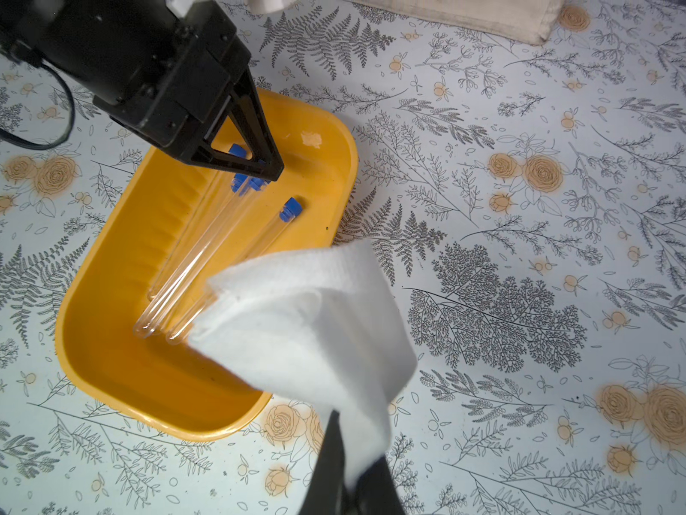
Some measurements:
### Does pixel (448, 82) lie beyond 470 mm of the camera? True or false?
false

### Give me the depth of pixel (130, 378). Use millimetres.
Roughly 214 mm.

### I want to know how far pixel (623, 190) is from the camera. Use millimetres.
285 mm, roughly.

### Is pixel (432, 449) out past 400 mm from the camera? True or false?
false

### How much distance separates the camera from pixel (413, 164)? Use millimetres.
It's 299 mm away.

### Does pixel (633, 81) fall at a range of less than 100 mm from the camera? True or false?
false

